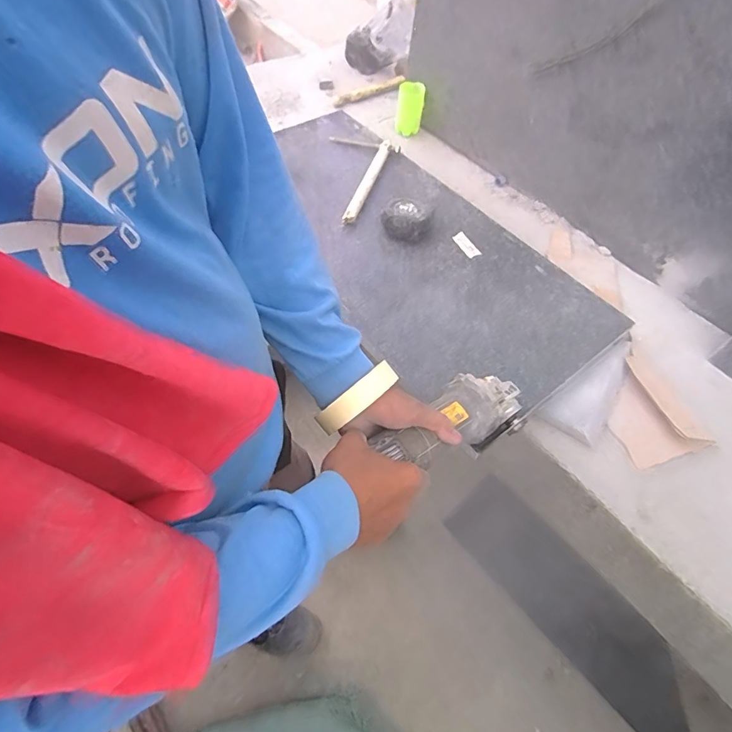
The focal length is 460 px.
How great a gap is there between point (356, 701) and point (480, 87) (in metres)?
1.344

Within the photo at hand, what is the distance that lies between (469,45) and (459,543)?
1.177 metres

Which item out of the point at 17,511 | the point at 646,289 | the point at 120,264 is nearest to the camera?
the point at 17,511

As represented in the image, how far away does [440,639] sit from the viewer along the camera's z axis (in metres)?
1.151

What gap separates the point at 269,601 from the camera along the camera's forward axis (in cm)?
32.8

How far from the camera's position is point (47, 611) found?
0.570 feet

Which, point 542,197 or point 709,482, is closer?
point 709,482

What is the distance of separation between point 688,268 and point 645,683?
1022 millimetres

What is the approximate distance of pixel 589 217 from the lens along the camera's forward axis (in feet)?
2.794

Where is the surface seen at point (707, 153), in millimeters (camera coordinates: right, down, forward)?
(498, -310, 669)

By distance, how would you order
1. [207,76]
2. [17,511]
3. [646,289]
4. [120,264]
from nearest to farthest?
[17,511] → [120,264] → [207,76] → [646,289]

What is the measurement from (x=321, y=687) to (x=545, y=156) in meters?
1.215

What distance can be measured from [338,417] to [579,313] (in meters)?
0.449

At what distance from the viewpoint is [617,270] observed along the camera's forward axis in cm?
83.0

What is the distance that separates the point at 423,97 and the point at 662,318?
681mm

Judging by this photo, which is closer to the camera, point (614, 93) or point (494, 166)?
point (614, 93)

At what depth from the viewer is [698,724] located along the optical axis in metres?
1.055

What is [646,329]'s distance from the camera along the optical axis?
754 mm

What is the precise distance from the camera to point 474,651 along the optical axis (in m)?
1.136

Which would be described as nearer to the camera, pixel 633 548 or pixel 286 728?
pixel 633 548

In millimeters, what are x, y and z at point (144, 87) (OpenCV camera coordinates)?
(-96, -121, 199)

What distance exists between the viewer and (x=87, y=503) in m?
0.177

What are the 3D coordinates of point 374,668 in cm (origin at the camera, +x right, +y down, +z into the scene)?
(2.0, 72.3, 109.2)
